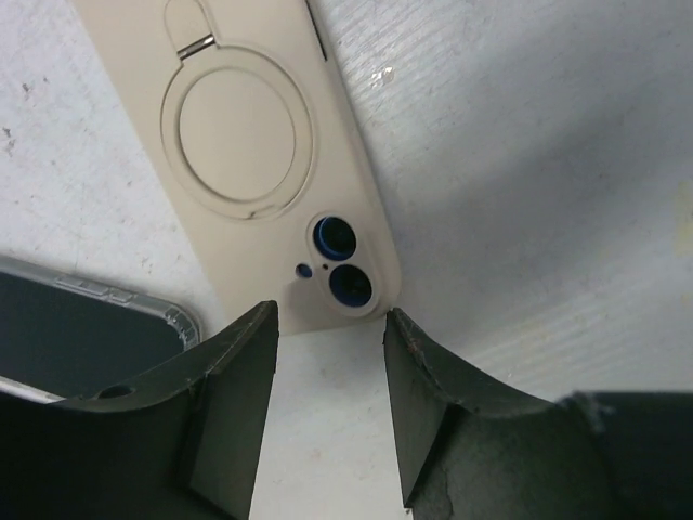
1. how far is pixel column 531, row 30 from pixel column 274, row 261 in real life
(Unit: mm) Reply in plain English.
The segment joining pixel column 274, row 261 and pixel column 531, row 30 has a length of 116mm.
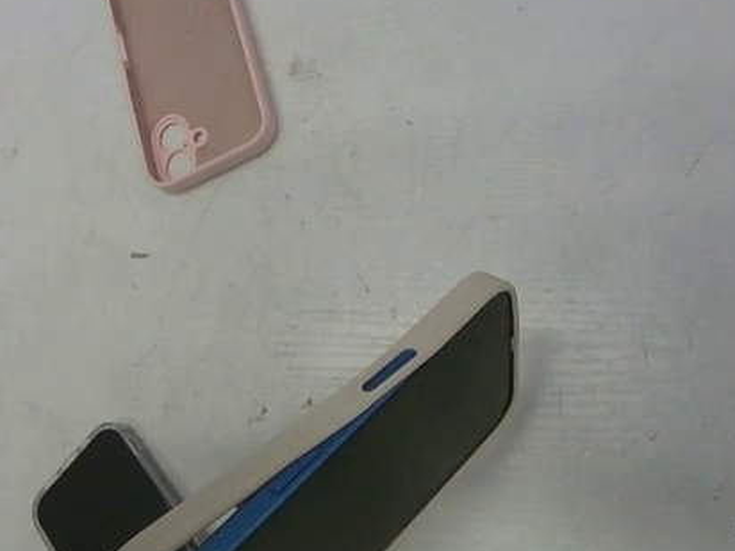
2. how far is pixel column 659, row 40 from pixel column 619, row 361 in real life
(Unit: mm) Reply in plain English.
The segment joining pixel column 619, row 361 and pixel column 659, row 40 has a length of 117mm.
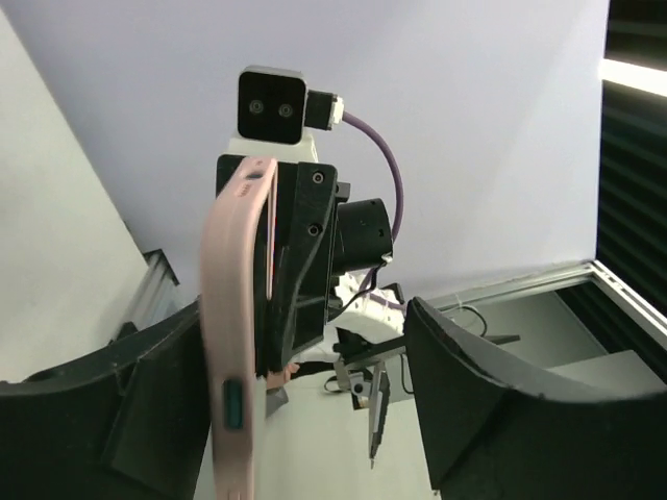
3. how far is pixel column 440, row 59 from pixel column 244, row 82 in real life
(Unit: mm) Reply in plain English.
The segment joining pixel column 244, row 82 and pixel column 440, row 59 has a length of 577mm.
